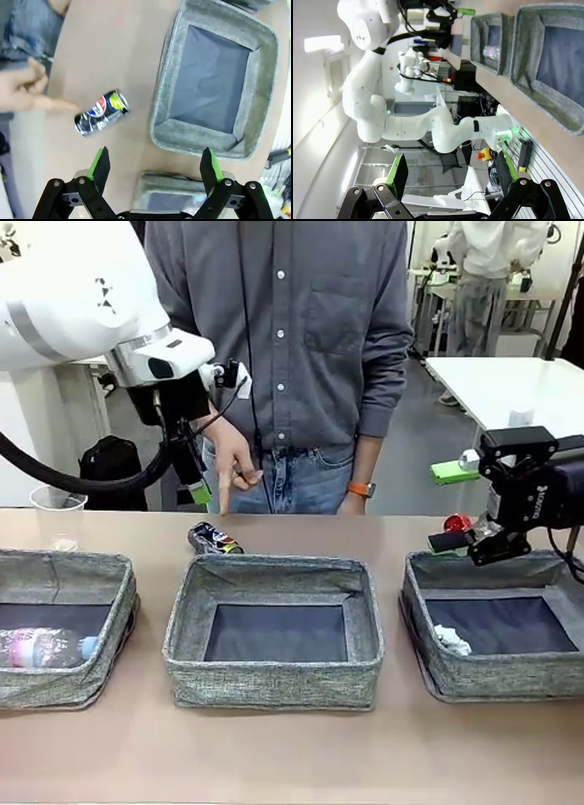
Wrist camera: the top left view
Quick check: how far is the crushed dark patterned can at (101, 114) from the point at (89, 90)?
74 mm.
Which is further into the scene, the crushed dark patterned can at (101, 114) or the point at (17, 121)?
The point at (17, 121).
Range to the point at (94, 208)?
74 mm.
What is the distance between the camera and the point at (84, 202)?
79 mm.
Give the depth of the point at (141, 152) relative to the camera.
359 mm.
